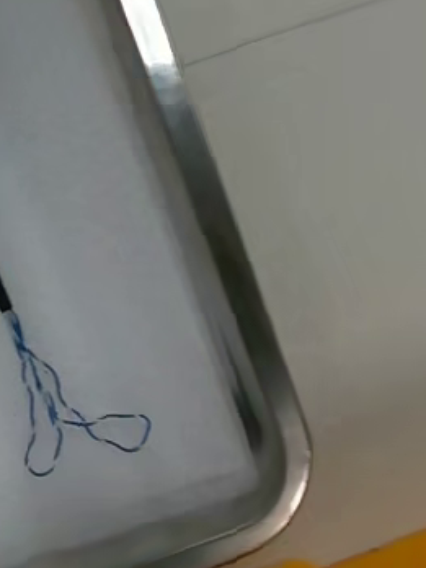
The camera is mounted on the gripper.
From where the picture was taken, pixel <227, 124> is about 10 inches away.
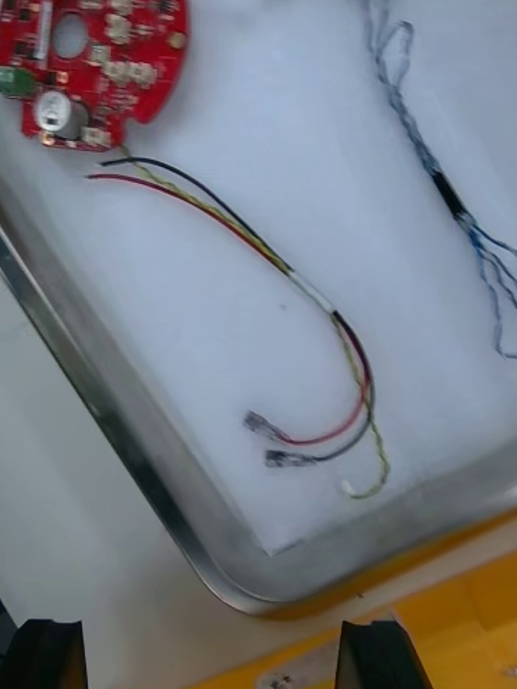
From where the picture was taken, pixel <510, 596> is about 9 inches away.
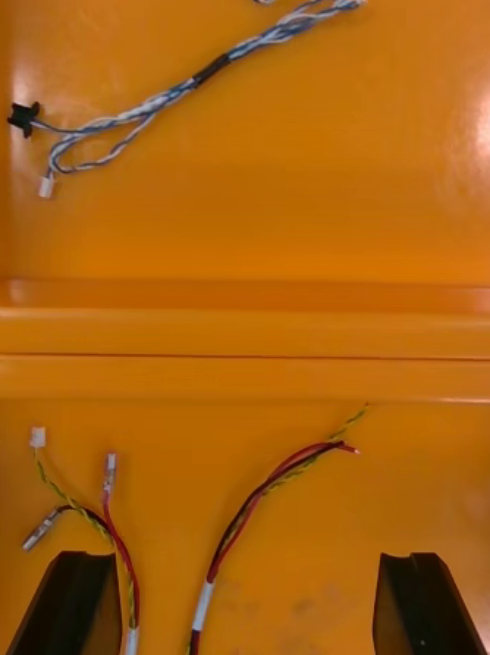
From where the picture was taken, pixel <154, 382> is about 8 inches away.
